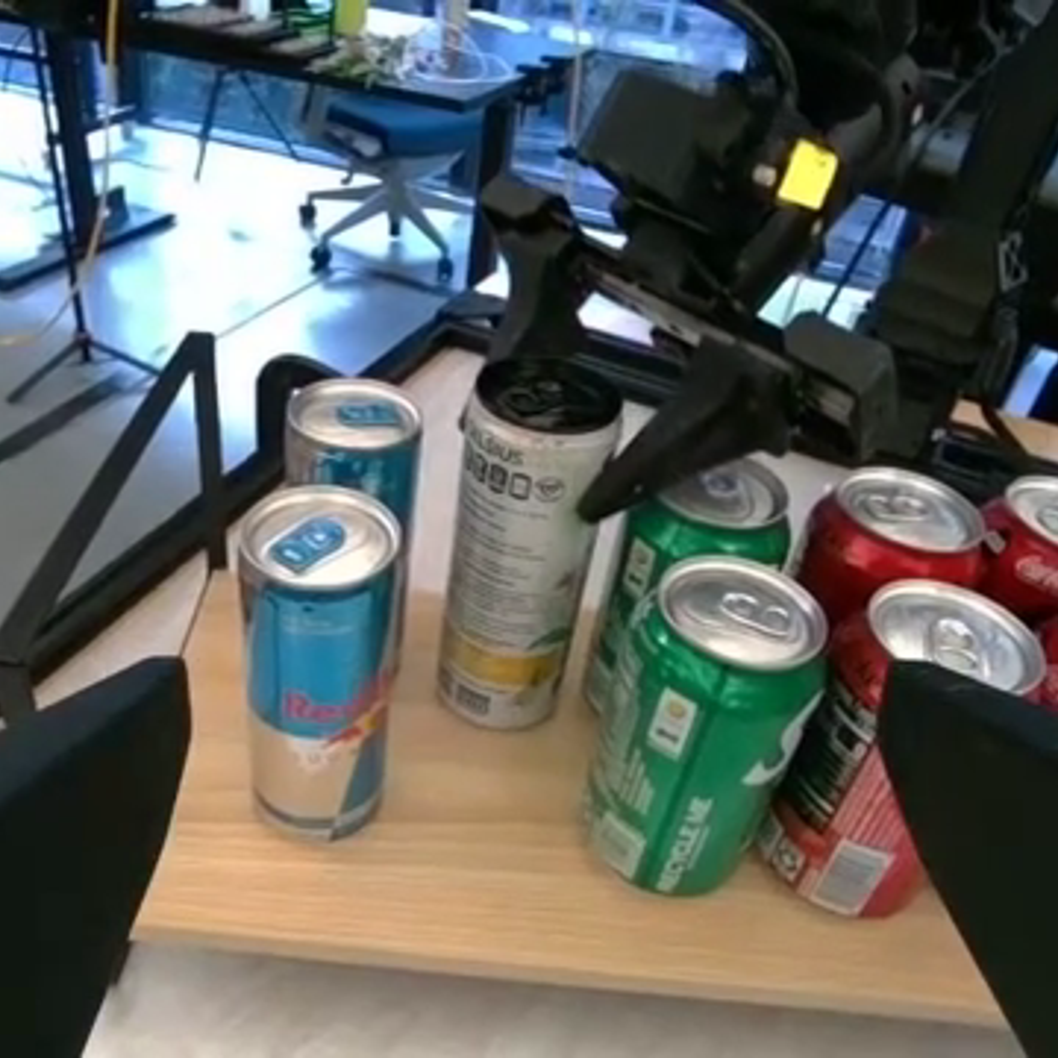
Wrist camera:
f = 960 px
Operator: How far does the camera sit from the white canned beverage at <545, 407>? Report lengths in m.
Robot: 0.338 m
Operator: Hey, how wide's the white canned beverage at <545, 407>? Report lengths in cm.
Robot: 5.1 cm
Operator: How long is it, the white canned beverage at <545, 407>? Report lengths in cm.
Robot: 15.8 cm
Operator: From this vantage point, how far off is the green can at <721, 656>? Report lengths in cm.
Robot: 29.1 cm
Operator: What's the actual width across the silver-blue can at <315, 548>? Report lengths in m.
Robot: 0.045 m
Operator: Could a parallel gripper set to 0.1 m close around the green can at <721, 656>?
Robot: Yes
